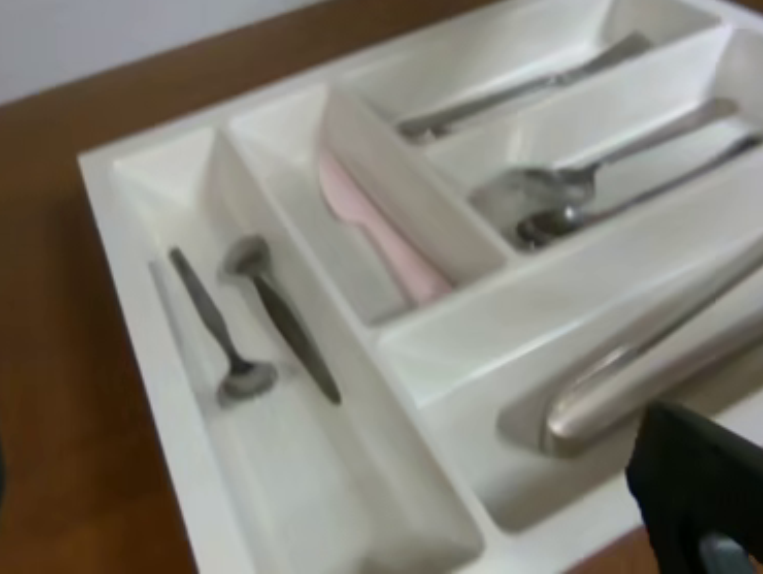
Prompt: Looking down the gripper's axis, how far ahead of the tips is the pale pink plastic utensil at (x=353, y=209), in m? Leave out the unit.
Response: 0.308

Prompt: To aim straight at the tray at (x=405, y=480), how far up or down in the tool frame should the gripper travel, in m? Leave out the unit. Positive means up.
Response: -0.152

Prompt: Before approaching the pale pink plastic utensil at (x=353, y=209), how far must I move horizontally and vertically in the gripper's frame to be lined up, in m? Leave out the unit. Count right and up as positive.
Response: (+0.020, -0.117)

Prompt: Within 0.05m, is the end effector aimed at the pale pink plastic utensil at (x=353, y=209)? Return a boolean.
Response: false

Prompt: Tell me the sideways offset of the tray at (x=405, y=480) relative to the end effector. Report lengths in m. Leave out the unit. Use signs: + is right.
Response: +0.035

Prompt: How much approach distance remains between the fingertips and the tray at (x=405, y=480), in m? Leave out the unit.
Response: 0.127

